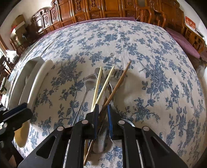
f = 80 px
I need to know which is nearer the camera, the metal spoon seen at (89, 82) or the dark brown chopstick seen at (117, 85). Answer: dark brown chopstick
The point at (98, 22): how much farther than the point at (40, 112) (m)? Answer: 0.224
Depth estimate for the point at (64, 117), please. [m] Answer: 0.140
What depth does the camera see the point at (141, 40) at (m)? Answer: 0.229
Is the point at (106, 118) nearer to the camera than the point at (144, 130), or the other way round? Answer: point at (144, 130)
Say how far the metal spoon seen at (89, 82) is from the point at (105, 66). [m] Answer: 0.052
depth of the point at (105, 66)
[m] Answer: 0.184
